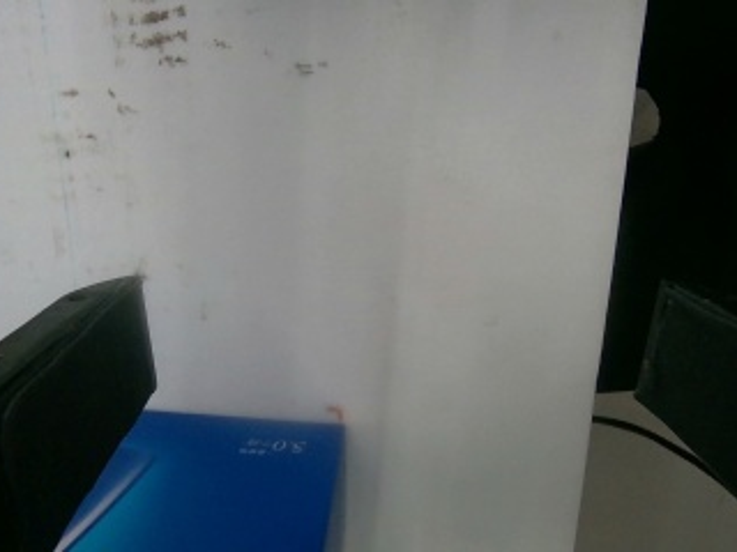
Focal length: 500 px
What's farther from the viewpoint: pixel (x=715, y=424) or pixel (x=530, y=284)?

Pixel (x=530, y=284)

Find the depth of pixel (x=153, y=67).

253mm

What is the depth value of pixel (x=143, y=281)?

278mm

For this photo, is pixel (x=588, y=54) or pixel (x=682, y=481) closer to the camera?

Pixel (x=588, y=54)

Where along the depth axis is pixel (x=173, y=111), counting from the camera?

257mm

